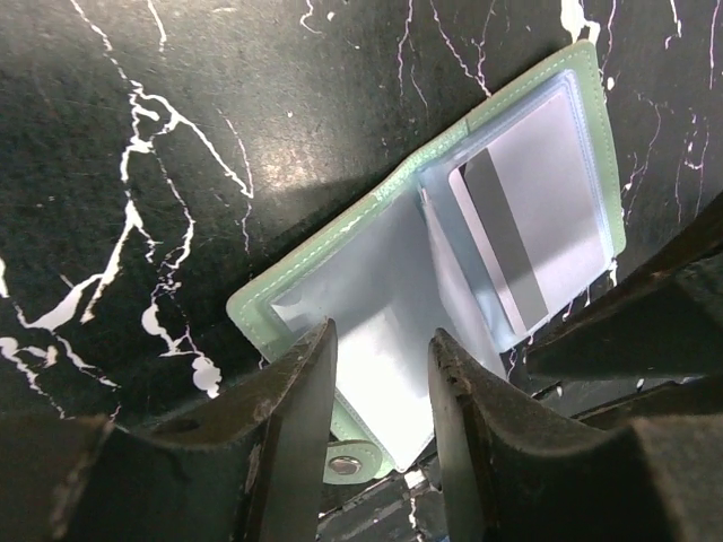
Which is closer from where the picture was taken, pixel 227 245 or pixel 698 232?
pixel 698 232

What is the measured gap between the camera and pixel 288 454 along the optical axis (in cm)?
8.0

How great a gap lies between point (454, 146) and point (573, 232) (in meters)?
0.068

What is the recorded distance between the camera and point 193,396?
163 mm

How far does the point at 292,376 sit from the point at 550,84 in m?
0.138

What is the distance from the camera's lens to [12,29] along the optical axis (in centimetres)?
11.1

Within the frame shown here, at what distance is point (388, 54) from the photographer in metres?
0.150

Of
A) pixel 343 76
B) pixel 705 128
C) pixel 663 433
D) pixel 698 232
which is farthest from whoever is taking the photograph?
pixel 705 128

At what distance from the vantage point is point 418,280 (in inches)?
6.85

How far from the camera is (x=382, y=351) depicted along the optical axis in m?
0.175

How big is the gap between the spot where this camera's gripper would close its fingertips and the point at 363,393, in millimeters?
36

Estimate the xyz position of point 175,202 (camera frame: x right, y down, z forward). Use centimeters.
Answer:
(-5.2, -1.9, 13.9)

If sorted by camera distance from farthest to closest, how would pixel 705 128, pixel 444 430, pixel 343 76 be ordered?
pixel 705 128 → pixel 343 76 → pixel 444 430

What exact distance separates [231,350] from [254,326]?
0.015 m

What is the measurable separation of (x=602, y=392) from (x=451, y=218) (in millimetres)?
169

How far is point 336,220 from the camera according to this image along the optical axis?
156 millimetres

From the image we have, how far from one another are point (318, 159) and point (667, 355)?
0.403ft

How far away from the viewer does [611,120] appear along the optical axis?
0.202 m

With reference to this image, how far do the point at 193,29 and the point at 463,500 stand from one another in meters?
0.124

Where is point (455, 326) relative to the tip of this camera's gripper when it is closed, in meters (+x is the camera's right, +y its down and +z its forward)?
(0.031, 0.003, 0.039)

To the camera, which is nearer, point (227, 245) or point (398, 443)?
point (227, 245)

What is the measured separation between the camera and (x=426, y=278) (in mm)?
175

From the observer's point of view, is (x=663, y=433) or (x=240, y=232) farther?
(x=240, y=232)

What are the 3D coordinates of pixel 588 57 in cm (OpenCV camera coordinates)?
(8.3, -7.9, 17.4)

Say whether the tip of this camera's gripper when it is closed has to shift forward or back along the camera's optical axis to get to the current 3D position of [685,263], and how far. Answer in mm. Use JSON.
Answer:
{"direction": "back", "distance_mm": 27}

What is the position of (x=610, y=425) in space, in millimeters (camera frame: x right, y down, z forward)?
(61, 37, 115)

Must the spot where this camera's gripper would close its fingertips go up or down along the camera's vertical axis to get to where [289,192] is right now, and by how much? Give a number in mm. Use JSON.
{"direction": "up", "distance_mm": 43}
